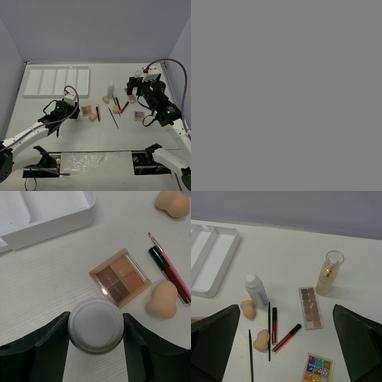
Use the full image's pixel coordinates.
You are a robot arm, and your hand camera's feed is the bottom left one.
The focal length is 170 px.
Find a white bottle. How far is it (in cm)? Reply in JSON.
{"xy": [96, 325], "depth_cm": 12.4}
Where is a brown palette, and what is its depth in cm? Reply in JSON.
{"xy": [119, 277], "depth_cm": 24.8}
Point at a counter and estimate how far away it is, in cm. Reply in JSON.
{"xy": [31, 285], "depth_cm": 23.9}
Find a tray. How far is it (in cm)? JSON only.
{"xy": [31, 227], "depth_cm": 21.2}
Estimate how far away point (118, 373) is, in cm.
23.1
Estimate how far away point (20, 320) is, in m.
0.230
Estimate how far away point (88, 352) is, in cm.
12.4
